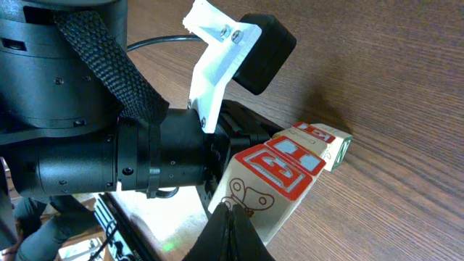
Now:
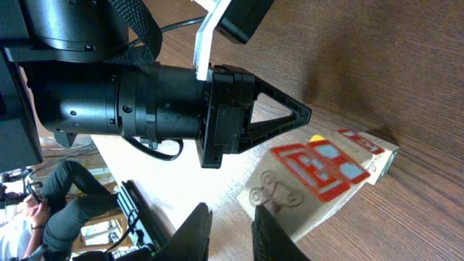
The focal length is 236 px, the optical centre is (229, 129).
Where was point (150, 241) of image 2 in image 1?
[129, 252]
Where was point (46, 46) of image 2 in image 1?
moved
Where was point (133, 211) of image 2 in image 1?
[111, 222]
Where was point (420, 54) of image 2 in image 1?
[364, 50]
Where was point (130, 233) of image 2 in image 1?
[108, 246]
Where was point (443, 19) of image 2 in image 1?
[378, 19]
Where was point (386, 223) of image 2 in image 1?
[347, 208]
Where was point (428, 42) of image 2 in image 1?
[369, 39]
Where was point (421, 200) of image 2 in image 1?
[375, 183]
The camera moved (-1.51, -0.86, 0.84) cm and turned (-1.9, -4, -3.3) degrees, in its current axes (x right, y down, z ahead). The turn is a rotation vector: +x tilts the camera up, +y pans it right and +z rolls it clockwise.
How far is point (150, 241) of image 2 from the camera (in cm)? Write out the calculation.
Same point in image 1: (129, 252)
Lens distortion: small
With the camera's turn undone = (129, 252) rotated by (1.9, 4, 3.3) degrees = (143, 234)
Shift in x = 143 − 150 = -7 px, too small to triangulate
Estimated depth ≈ 43.7 cm
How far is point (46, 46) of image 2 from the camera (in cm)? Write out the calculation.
Same point in image 1: it moved, so can't triangulate
Estimated depth ≈ 12.5 cm
